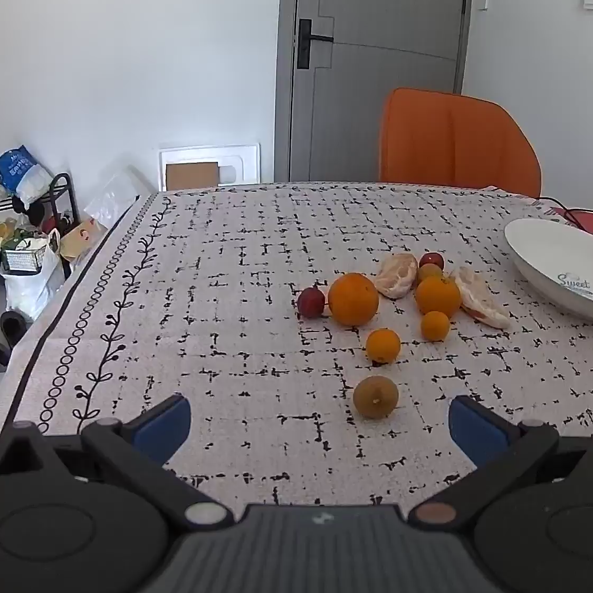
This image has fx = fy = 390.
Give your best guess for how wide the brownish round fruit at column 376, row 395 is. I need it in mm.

Around 29 mm across.

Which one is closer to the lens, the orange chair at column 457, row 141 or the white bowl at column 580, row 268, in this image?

It's the white bowl.

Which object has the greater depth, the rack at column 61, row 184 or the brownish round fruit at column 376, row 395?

That would be the rack.

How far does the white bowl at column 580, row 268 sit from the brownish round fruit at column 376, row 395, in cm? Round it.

The distance is about 36 cm.

